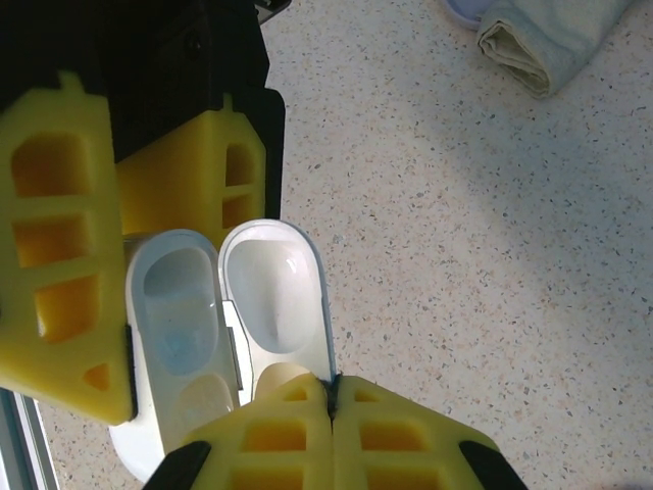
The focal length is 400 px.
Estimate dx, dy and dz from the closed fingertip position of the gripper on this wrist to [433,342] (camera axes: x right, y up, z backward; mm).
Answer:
(72, -31, -186)

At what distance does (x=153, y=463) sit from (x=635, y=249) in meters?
0.31

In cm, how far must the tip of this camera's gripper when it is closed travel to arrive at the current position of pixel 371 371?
19.9

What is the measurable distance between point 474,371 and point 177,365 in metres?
0.24

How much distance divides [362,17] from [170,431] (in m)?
0.37

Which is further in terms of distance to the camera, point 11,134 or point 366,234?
point 366,234

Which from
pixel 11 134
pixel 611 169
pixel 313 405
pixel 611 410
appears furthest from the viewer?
pixel 611 169

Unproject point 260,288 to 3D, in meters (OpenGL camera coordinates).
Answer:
(-0.014, -0.008, -0.085)

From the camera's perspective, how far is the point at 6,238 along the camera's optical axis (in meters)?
0.06

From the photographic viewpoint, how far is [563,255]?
0.907 ft

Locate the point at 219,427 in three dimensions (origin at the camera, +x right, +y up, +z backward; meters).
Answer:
(-0.018, -0.030, -0.067)

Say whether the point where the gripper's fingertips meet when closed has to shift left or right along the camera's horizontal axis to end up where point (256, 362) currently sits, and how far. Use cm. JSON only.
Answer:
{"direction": "left", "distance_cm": 1.7}

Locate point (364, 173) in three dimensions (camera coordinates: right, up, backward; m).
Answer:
(0.029, 0.060, -0.317)

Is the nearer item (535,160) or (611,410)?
(611,410)

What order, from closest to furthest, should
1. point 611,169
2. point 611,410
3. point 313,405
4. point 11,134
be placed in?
1. point 11,134
2. point 313,405
3. point 611,410
4. point 611,169

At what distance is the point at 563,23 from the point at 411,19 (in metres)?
0.12

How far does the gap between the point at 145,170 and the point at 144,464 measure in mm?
65

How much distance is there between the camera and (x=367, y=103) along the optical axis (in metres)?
0.33

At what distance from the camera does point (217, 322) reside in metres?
0.09

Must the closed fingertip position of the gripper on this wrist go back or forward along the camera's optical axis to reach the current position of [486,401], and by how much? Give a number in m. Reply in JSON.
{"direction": "forward", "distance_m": 0.172}

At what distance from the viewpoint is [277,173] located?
0.336 feet

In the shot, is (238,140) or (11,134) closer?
(11,134)

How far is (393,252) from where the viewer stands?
29.9cm

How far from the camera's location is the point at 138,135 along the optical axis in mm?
93

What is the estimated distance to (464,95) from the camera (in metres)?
0.32

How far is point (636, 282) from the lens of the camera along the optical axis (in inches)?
10.40

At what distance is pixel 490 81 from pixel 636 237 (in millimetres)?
156
